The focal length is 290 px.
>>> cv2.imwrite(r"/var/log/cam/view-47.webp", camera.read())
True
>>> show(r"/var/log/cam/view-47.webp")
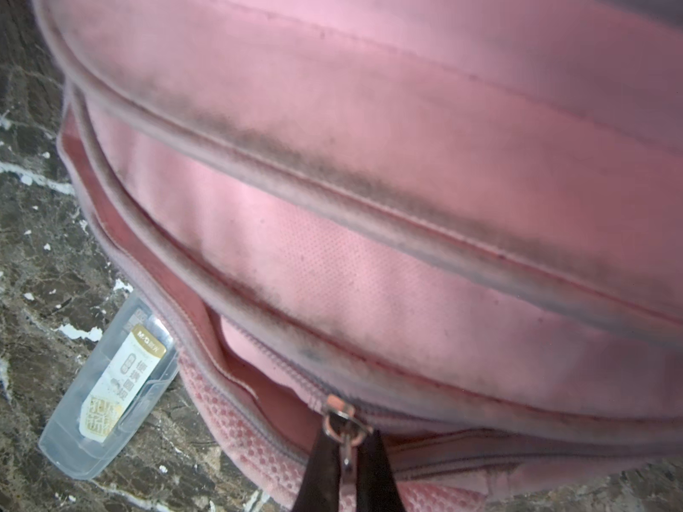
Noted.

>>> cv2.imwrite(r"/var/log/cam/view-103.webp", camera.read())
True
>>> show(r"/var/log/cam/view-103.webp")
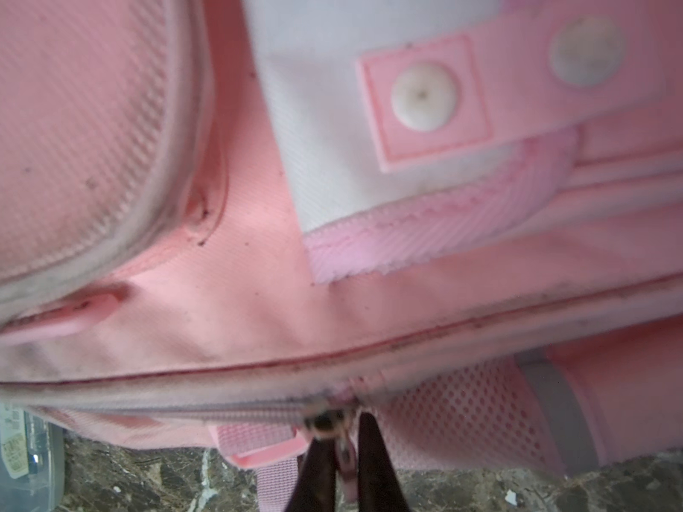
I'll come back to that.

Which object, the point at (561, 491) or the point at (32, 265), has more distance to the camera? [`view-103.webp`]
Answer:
the point at (561, 491)
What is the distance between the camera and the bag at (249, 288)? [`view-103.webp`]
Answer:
0.079 metres
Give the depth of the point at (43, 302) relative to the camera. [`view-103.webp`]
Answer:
0.069 metres
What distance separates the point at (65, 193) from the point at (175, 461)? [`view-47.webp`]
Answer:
0.173 metres
